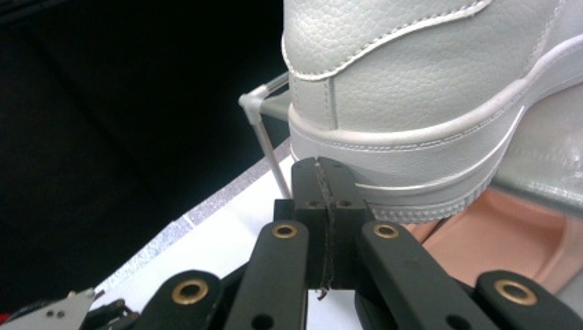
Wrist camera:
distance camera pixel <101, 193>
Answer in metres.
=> 1.050 m
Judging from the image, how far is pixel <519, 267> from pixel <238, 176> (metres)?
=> 1.249 m
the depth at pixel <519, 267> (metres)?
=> 0.238 m
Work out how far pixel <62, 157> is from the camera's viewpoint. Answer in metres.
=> 0.941 m
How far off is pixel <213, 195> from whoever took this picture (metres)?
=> 1.364 m
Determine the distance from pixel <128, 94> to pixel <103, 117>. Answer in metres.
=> 0.110 m
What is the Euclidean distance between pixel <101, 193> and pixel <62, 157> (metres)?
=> 0.174 m
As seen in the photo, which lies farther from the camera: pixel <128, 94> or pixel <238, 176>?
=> pixel <238, 176>
